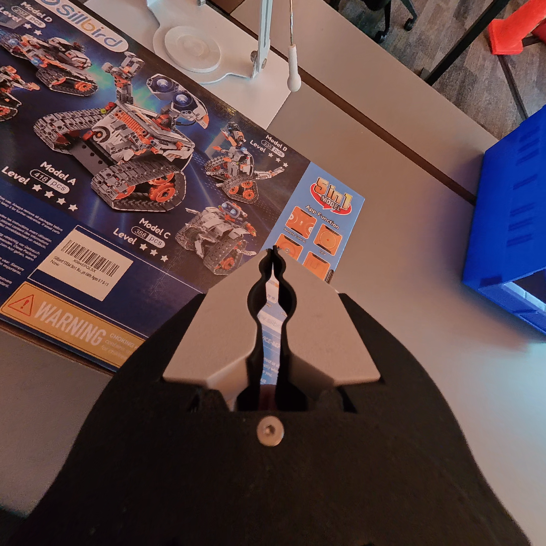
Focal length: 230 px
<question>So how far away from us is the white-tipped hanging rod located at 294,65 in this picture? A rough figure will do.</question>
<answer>16 centimetres</answer>
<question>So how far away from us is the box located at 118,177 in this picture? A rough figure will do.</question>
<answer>16 centimetres</answer>
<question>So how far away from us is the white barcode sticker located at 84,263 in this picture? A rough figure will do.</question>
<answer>14 centimetres</answer>
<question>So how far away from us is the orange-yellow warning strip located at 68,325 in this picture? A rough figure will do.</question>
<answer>13 centimetres</answer>
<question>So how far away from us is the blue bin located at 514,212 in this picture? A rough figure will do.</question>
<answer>28 centimetres</answer>
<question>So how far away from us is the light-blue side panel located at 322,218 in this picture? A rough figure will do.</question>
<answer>20 centimetres</answer>
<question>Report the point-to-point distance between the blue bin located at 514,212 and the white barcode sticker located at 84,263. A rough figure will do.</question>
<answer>45 centimetres</answer>
